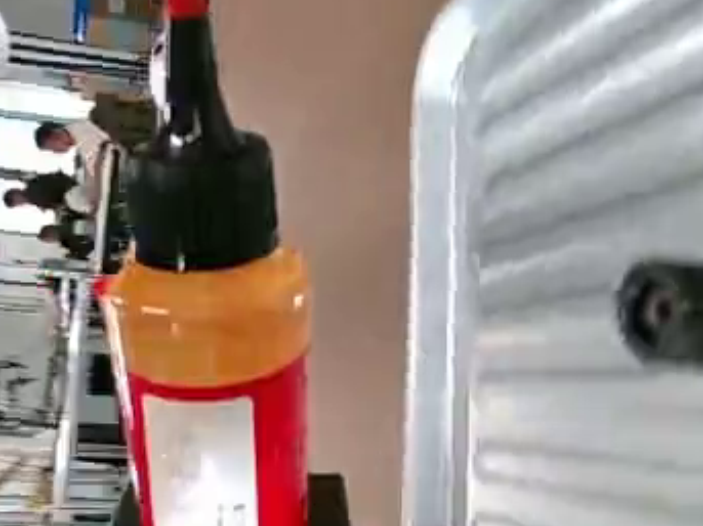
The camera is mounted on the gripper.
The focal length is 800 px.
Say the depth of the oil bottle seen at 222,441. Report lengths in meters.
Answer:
around 0.112 m
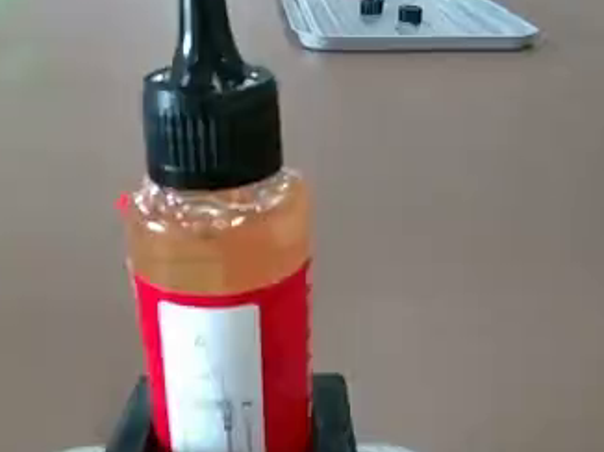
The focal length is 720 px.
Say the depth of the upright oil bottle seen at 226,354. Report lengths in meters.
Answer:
around 0.118 m
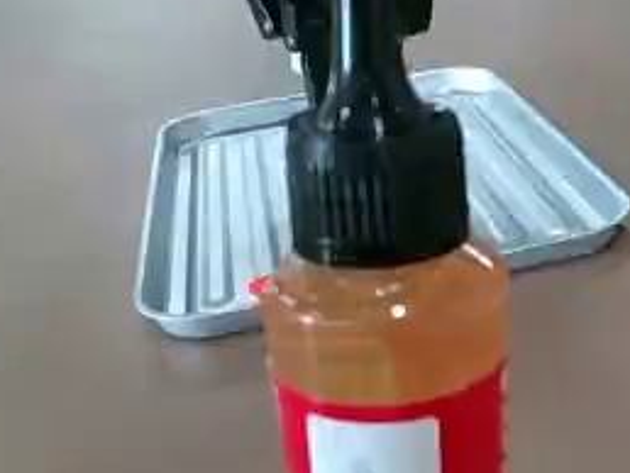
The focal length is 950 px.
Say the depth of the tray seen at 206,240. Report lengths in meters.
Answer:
around 0.434 m
